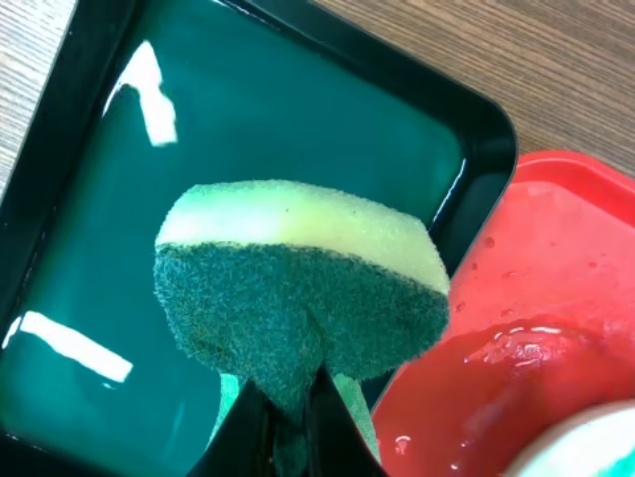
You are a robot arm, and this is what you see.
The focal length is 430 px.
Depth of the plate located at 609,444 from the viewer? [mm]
248mm
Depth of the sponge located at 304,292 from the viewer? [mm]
77mm
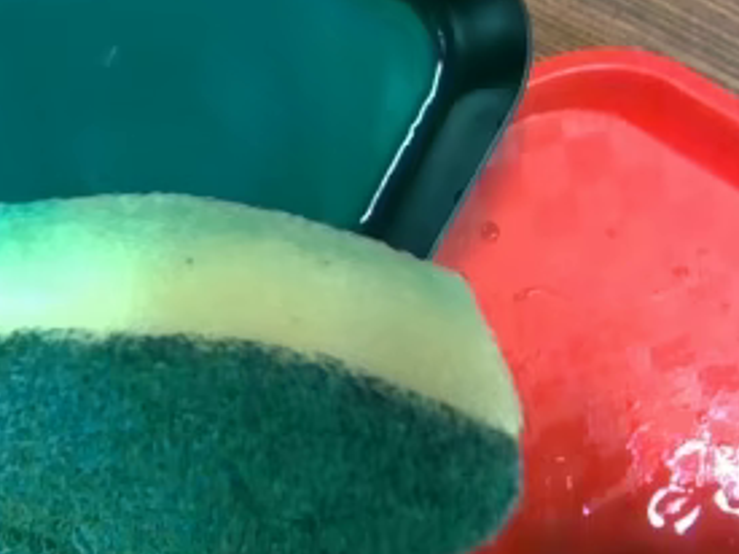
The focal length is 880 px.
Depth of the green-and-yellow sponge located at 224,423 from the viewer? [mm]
75mm
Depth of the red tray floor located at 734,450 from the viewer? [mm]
280mm
